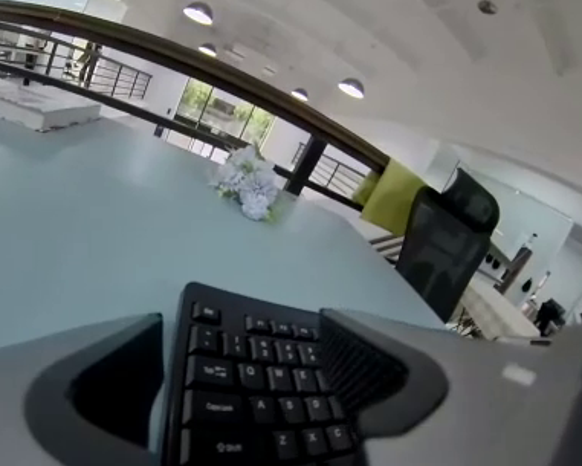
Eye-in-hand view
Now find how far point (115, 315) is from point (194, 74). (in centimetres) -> 69.5
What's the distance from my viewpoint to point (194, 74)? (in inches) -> 21.4
